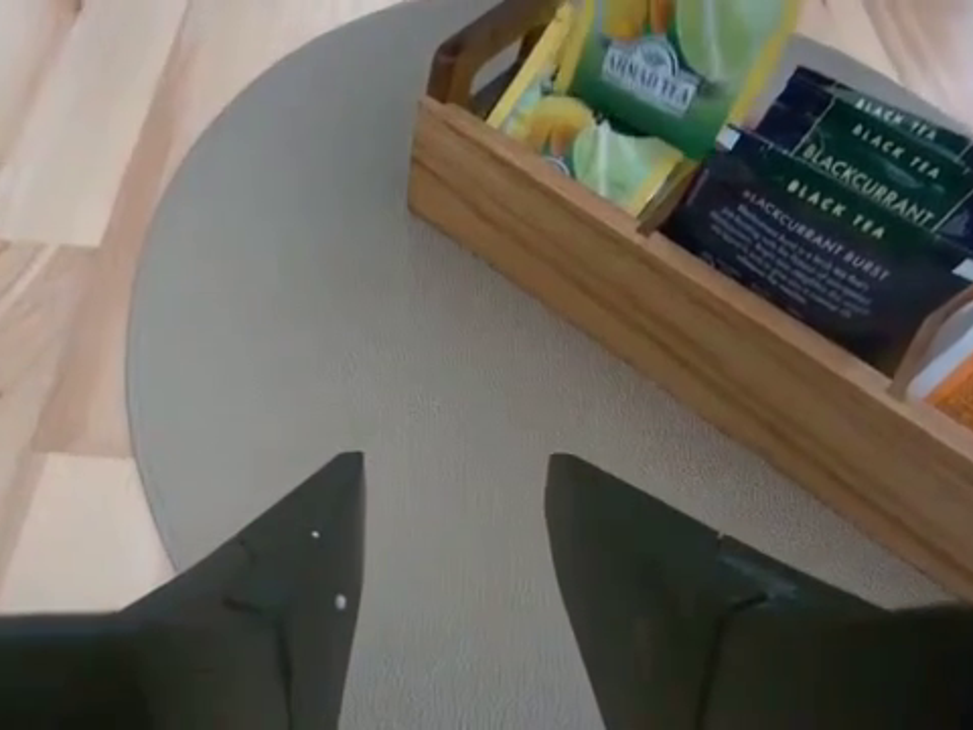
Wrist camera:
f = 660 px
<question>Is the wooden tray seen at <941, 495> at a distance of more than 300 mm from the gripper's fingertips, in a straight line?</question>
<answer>No</answer>
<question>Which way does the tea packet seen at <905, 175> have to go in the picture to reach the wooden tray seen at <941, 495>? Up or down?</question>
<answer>Down</answer>
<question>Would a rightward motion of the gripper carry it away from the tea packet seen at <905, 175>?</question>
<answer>No</answer>
